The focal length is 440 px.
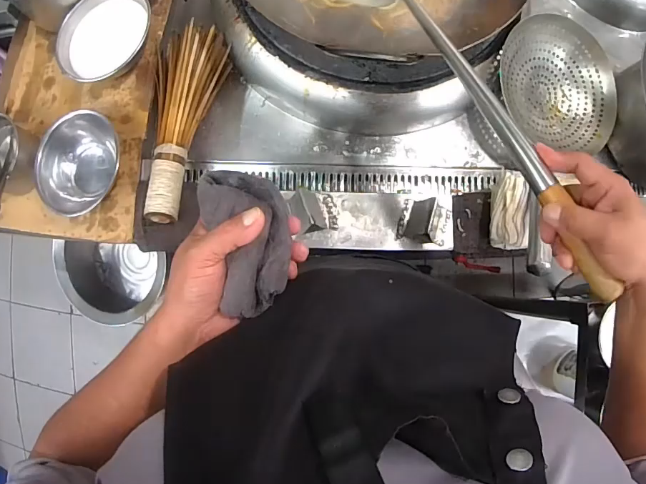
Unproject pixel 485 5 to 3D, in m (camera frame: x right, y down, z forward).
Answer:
(0.209, -0.301, 0.482)

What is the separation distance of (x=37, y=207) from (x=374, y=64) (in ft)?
1.821

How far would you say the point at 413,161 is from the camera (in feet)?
2.163

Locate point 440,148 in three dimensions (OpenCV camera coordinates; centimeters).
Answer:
(18.4, -14.3, 66.2)

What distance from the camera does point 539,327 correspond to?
1101 millimetres

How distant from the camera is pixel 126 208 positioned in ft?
1.929

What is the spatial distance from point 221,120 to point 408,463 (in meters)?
0.579

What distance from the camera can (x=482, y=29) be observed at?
1.581ft

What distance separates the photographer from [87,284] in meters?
0.986

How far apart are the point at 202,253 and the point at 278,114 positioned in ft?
1.299

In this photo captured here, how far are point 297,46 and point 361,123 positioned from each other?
6.37 inches

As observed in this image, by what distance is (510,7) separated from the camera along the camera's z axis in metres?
0.470

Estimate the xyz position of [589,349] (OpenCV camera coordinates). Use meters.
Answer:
(0.400, 0.185, 0.581)

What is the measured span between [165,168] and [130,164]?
87 millimetres

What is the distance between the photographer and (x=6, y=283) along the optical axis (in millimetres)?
1316

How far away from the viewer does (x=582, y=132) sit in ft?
2.017

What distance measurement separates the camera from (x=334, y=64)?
0.553 m
